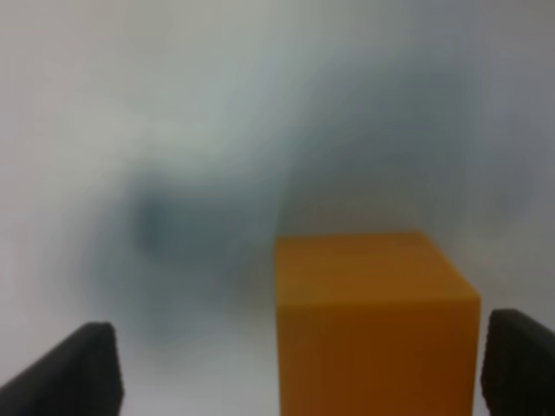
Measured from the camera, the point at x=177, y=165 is 0.14 m away.
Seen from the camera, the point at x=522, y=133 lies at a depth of 0.14 m.
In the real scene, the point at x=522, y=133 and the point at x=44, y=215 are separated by 0.13 m, point to point.
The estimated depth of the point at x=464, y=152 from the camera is 0.14 m.
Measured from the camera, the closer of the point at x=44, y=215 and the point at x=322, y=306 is the point at x=322, y=306.
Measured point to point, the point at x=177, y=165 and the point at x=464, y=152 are 0.08 m apart.
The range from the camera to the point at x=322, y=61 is 0.14 m.
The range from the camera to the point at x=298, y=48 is 0.14 m.
